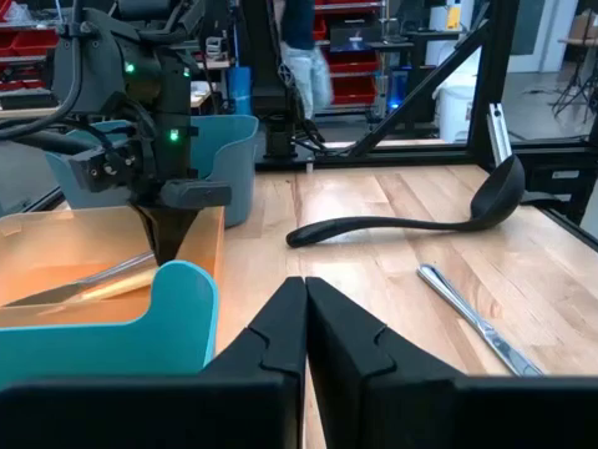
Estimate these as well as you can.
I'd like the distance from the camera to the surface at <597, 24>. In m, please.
around 4.933 m
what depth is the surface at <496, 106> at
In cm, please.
around 73.3 cm
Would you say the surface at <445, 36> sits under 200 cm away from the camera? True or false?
false
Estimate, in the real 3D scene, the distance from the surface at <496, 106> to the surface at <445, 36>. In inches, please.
around 133.4 in
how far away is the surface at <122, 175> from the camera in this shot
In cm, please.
around 34.8 cm
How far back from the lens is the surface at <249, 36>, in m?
around 0.628 m
